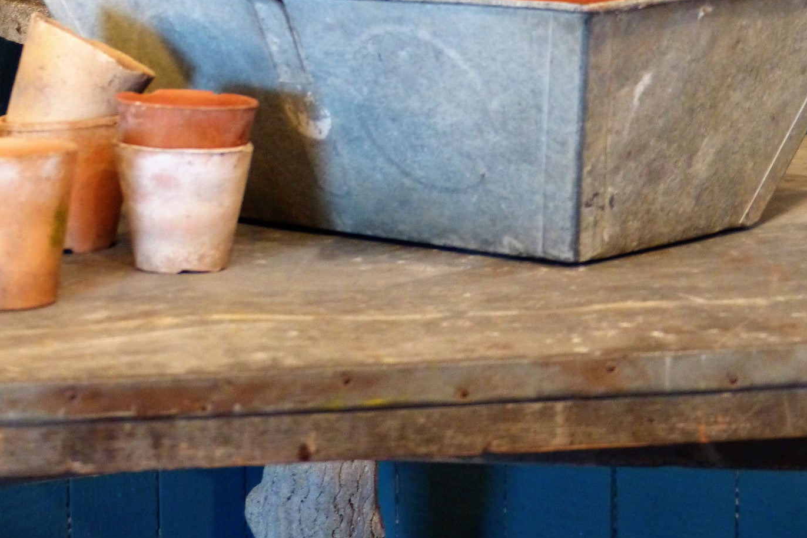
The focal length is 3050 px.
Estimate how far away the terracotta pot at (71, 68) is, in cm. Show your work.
Edge pixels: (15, 75), (154, 75)
Physical size ≈ 8.2 cm
Size in the image = 154 − 15 = 139 px
Depth = focal length × physical size ÷ size in the image = 3050 × 8.2 ÷ 139 = 179.9 cm
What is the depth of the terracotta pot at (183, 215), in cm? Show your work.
Edge pixels: (114, 151), (252, 151)
Physical size ≈ 7.9 cm
Size in the image = 252 − 114 = 138 px
Depth = focal length × physical size ÷ size in the image = 3050 × 7.9 ÷ 138 = 174.6 cm
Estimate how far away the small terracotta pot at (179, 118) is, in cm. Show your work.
Edge pixels: (119, 118), (254, 118)
Physical size ≈ 7.7 cm
Size in the image = 254 − 119 = 135 px
Depth = focal length × physical size ÷ size in the image = 3050 × 7.7 ÷ 135 = 174.0 cm
